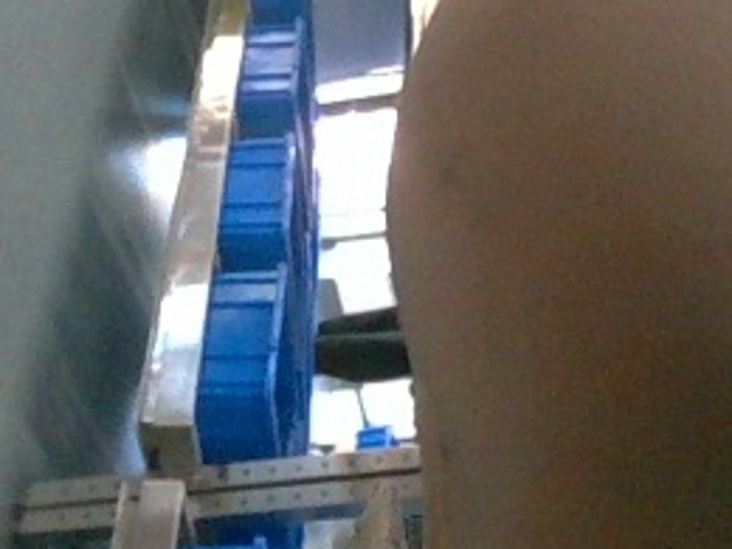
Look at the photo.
Can you tell how far the point at column 561, row 192 is from the camera, in metres?
=> 0.062 meters
Checking: how far is the point at column 724, row 375 from my camera right now, in metres?
=> 0.059 meters
Estimate, in the real 3D scene, the distance from the point at column 626, row 494 to the point at column 724, row 375. In metres, please.
=> 0.009 meters
In this picture, how far from the camera is the point at column 629, row 18, in metres?
=> 0.061 meters
Give the depth of the point at column 674, row 246 relative to the camera. In metres, please.
=> 0.059 meters
